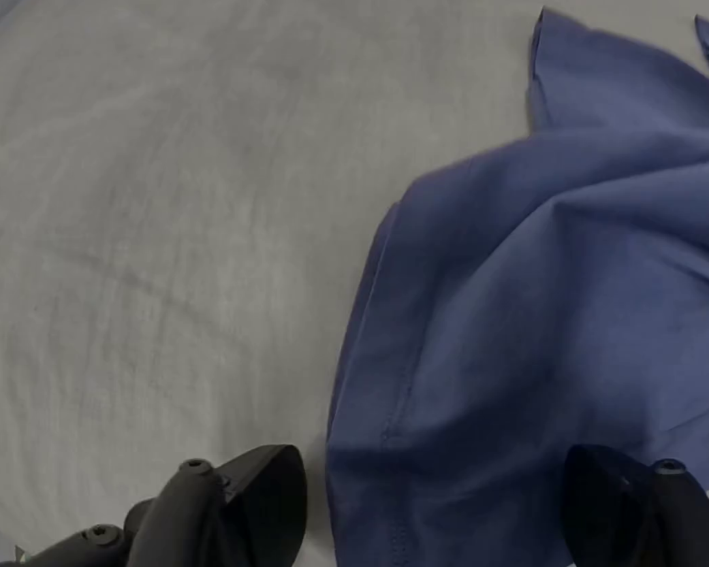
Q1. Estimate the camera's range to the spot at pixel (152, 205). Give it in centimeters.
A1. 15.5

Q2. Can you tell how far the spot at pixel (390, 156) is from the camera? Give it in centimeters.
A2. 14.8

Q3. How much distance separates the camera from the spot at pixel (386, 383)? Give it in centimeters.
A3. 13.3

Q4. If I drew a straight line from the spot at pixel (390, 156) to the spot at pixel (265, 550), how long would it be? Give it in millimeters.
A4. 143

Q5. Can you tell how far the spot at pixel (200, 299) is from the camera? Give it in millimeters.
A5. 132

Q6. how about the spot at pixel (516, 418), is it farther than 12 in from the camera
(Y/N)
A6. N

